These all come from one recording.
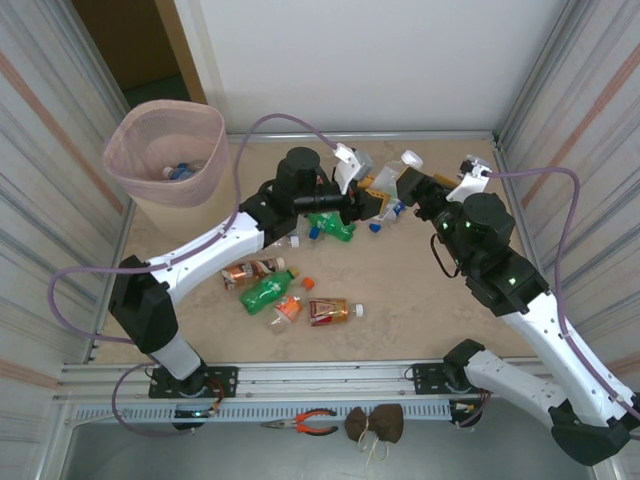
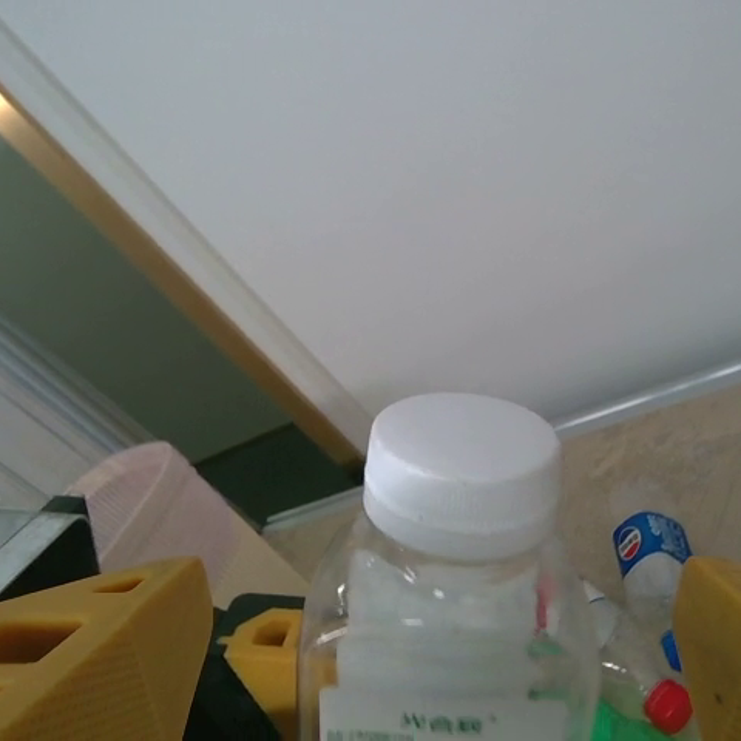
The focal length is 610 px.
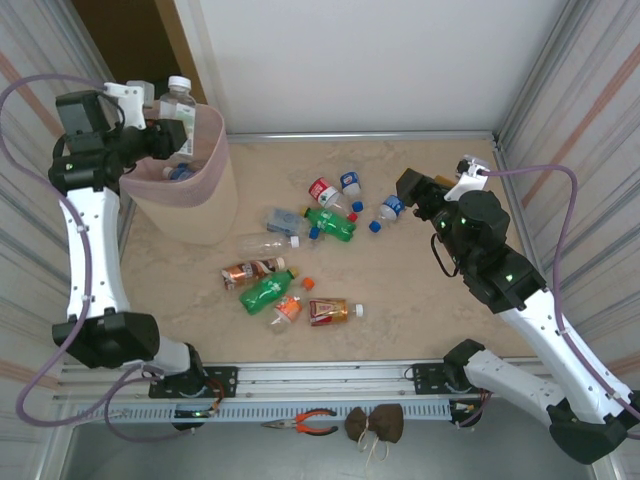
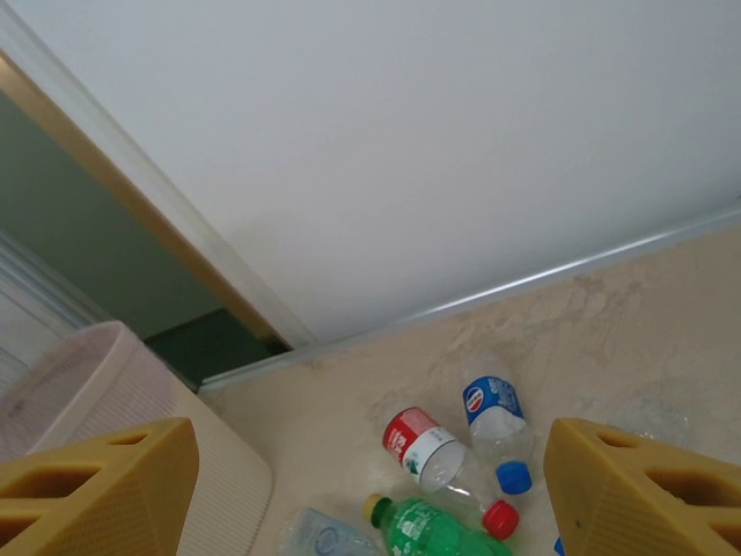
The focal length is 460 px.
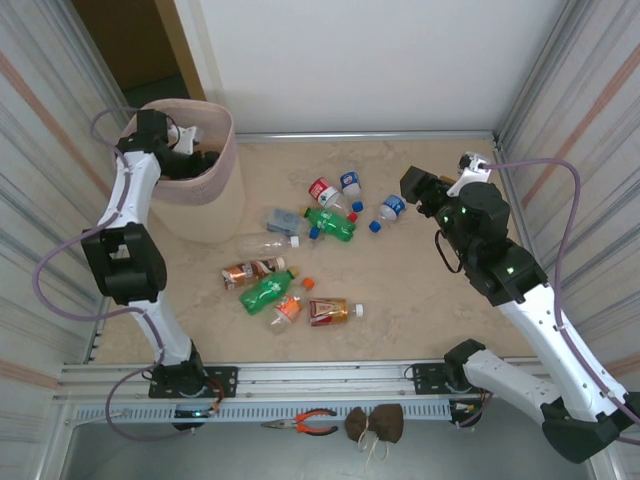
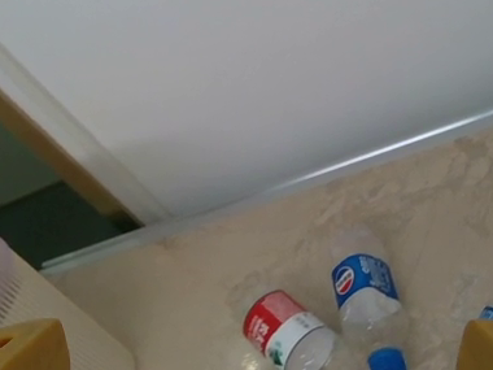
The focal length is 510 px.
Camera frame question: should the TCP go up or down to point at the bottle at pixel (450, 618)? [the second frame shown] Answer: Down.
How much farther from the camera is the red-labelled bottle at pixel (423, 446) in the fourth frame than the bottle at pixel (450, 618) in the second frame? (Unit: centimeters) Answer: 35.8 cm.
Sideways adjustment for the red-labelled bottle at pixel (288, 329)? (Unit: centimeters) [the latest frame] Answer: 2.3 cm right.
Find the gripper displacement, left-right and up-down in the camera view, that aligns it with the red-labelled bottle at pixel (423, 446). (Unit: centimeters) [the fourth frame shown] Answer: 5.3 cm right, 29.8 cm down.
